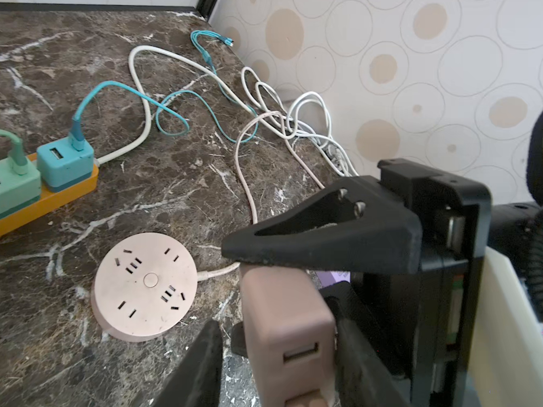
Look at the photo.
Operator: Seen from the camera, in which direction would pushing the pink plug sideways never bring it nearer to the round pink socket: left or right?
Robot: Right
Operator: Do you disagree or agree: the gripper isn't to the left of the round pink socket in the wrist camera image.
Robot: Agree
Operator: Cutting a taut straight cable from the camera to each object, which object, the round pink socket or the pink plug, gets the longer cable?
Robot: The round pink socket
